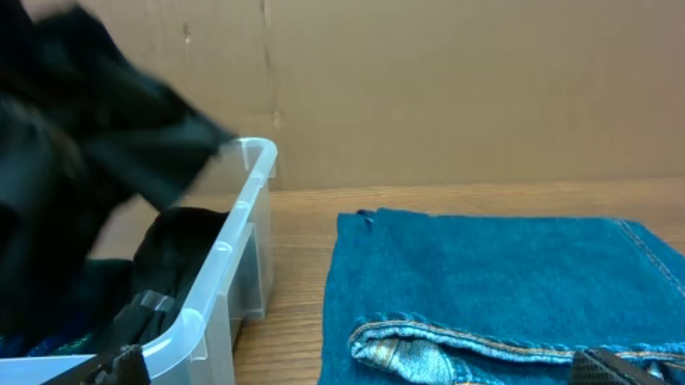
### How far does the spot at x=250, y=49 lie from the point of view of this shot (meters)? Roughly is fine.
0.58 m

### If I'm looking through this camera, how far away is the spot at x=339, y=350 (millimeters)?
284 mm

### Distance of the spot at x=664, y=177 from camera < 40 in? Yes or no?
Yes

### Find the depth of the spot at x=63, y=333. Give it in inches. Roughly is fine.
11 in

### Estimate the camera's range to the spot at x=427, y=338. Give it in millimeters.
266 mm

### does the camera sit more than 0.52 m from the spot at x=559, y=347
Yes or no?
No

